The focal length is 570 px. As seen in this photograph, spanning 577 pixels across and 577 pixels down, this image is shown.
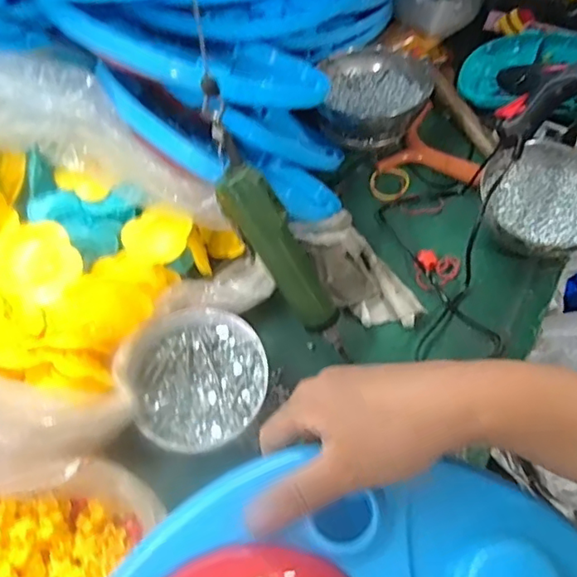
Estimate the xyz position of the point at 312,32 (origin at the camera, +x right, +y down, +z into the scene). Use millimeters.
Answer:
(30, -323, 718)

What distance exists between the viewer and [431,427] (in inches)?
10.63

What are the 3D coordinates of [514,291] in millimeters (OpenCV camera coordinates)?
(261, 3, 656)

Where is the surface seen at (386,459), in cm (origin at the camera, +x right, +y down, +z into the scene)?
(4.7, 8.2, 27.2)

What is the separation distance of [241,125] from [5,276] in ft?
0.941

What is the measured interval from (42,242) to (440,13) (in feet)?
1.788

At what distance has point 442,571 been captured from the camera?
0.939 feet

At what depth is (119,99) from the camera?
54.4 centimetres

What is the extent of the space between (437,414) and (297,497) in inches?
3.18

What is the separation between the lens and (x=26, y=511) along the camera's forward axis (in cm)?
51.0

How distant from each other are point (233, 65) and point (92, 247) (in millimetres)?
251

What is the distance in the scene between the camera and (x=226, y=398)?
59.3cm

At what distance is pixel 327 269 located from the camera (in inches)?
25.06

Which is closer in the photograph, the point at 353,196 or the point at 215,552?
the point at 215,552

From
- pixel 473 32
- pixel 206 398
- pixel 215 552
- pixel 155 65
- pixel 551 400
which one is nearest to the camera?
pixel 551 400

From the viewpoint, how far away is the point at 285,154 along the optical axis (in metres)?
0.640

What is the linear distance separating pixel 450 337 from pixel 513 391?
38.0cm

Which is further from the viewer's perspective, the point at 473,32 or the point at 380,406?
the point at 473,32

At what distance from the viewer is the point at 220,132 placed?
47.0cm

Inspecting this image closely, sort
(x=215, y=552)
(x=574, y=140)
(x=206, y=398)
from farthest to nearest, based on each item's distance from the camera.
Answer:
(x=574, y=140) > (x=206, y=398) > (x=215, y=552)

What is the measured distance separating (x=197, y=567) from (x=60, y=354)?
1.053 ft

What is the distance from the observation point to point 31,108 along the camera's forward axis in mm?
541

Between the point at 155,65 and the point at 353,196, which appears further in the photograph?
the point at 353,196
